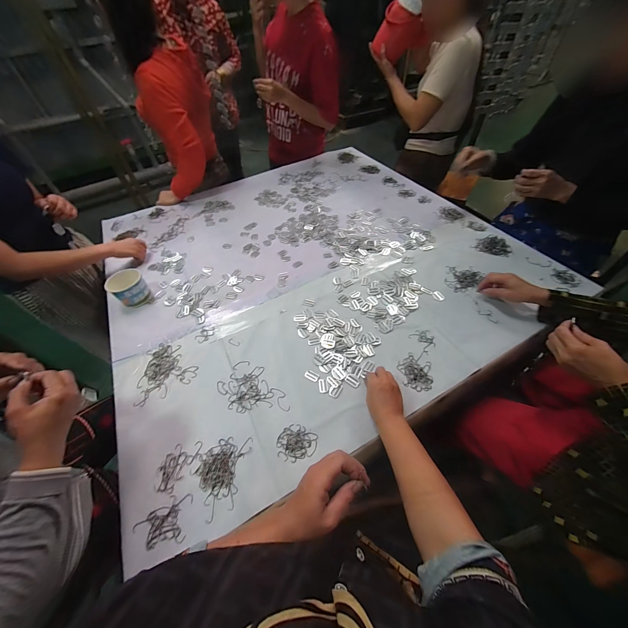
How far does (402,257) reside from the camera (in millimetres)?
867

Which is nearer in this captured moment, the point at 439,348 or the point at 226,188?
the point at 439,348

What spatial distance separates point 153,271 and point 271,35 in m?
1.170

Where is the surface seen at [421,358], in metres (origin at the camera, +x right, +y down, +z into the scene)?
(0.253, 0.105, 0.630)

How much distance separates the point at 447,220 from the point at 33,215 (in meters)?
1.363

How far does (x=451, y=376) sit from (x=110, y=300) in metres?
0.970

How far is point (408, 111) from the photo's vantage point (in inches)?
45.95

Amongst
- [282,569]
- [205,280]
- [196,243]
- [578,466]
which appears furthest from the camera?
[196,243]

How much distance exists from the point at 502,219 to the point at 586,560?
1037mm

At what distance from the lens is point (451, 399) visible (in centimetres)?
58.4

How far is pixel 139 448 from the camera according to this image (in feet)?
1.785

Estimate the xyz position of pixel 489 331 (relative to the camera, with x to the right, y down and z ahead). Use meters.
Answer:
(0.435, 0.042, 0.665)

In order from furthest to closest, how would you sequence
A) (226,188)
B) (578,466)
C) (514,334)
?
(226,188) → (514,334) → (578,466)

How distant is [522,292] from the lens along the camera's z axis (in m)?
0.639

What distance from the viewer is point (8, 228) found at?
792 mm

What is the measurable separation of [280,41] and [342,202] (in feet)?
2.414

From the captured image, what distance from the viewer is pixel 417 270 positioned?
2.706ft

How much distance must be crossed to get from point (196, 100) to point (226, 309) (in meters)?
0.929

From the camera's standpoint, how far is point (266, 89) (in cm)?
107.3

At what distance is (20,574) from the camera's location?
0.311m

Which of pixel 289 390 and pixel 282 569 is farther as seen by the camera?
pixel 289 390

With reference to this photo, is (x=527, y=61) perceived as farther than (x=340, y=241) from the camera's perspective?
Yes

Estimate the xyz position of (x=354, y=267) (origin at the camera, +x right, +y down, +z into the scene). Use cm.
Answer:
(12.8, -14.6, 84.4)
